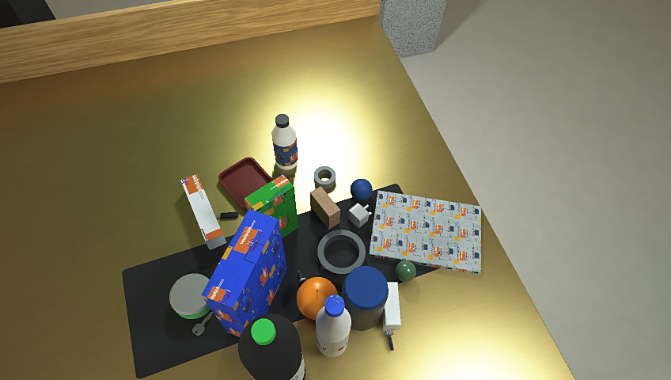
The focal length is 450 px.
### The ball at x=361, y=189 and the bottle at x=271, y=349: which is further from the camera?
The ball

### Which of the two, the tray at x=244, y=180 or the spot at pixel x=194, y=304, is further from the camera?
The tray at x=244, y=180

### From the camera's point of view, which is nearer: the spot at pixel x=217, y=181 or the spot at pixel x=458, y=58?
The spot at pixel x=217, y=181

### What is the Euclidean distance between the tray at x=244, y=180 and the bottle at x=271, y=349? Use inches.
About 21.2 inches

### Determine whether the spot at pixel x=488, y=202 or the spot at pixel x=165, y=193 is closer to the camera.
The spot at pixel x=165, y=193

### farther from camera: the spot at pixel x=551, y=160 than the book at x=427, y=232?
Yes

